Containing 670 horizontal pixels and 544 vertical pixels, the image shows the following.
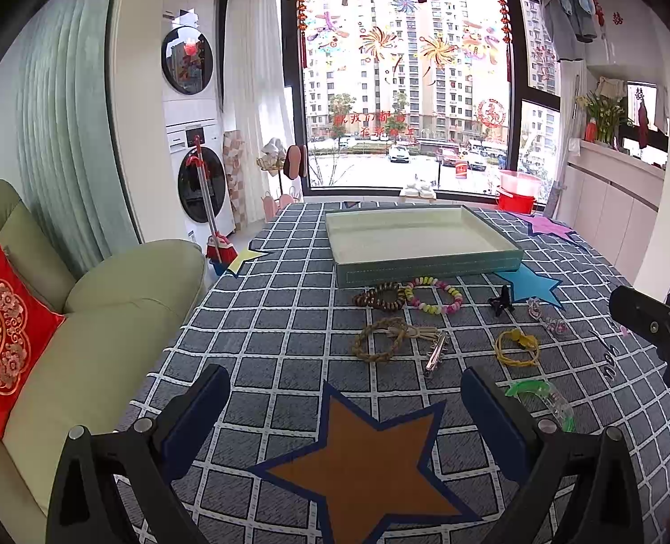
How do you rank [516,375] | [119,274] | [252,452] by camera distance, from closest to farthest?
[252,452]
[516,375]
[119,274]

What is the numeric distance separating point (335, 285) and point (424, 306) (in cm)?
11.8

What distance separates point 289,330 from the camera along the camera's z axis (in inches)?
11.29

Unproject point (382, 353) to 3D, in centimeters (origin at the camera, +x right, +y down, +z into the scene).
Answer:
(4.5, 7.6, 24.7)

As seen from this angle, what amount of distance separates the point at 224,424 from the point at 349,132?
2.227 metres

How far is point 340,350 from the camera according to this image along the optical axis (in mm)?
259

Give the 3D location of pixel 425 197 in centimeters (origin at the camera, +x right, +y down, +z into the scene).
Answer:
(67.1, -56.4, 193.9)

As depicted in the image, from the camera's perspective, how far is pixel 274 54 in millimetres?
1608

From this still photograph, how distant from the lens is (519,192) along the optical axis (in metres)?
1.651

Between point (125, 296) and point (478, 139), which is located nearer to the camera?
point (125, 296)

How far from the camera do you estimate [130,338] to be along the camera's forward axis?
1.311 feet

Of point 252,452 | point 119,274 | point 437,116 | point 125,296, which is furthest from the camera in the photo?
point 437,116

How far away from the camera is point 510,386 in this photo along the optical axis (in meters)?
0.198

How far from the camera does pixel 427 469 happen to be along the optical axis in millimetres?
149

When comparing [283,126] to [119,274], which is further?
[283,126]

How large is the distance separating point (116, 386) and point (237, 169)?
72.16 inches

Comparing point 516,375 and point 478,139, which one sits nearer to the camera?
point 516,375

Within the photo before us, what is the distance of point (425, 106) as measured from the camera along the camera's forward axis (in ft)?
5.878

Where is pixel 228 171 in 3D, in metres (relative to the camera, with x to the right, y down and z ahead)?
(-0.776, -0.738, 1.817)

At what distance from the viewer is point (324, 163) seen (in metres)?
2.185

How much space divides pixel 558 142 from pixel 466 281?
7.638 ft

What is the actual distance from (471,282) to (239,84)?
2.210 meters

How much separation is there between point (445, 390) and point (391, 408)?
0.167 ft
